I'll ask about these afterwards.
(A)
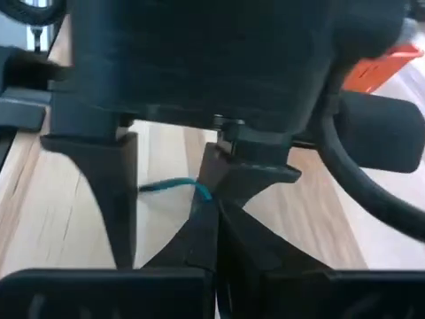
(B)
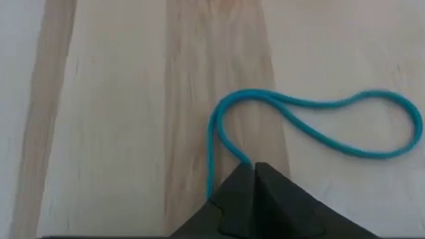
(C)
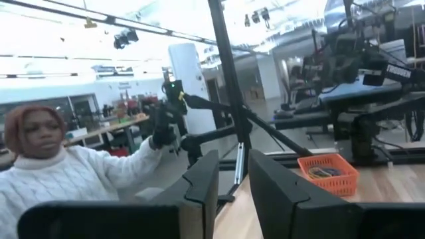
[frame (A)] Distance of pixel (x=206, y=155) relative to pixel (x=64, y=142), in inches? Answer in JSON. {"answer_in": 2.8}
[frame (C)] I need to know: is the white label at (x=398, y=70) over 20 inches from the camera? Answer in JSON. {"answer": true}
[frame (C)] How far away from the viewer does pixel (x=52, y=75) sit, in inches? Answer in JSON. {"answer_in": 149.7}
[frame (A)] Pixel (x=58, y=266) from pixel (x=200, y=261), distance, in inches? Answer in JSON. {"answer_in": 5.0}
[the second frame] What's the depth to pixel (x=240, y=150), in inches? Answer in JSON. {"answer_in": 4.3}
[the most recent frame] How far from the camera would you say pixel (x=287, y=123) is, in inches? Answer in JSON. {"answer_in": 49.2}
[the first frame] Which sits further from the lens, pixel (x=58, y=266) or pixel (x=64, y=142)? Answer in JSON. {"answer": "pixel (x=58, y=266)"}
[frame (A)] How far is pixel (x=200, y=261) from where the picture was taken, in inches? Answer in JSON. {"answer_in": 2.4}
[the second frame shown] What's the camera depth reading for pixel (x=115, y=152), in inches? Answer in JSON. {"answer_in": 4.3}
